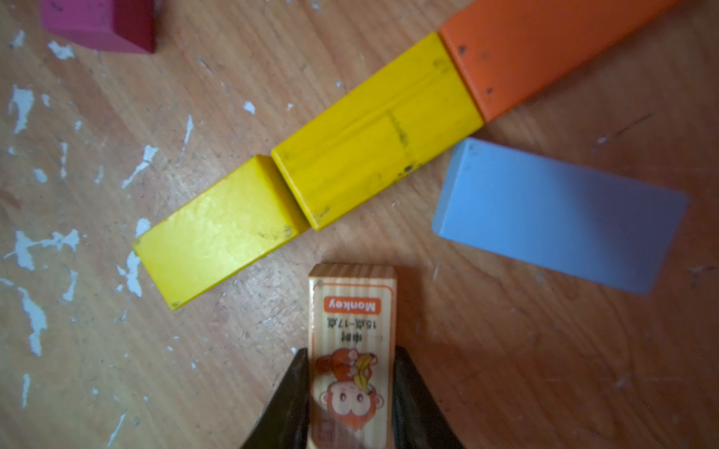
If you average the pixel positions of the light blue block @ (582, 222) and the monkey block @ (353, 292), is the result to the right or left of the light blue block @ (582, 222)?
left

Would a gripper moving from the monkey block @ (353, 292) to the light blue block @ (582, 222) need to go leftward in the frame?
no

